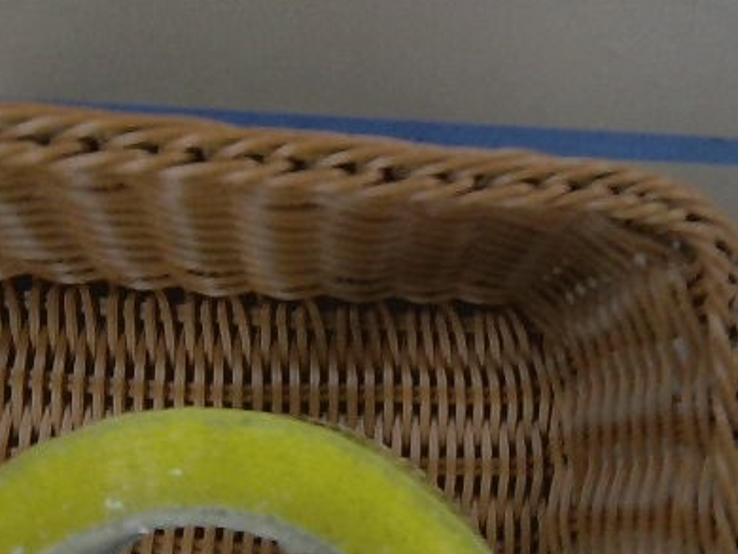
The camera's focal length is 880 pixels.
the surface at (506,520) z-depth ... 27 cm
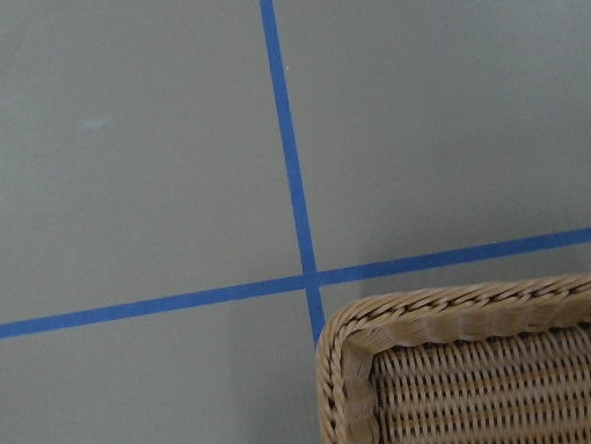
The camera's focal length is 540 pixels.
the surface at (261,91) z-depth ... 42 cm
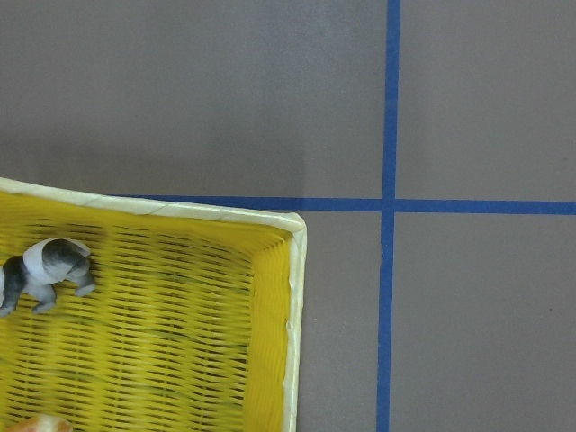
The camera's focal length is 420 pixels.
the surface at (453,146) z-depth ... 32 cm
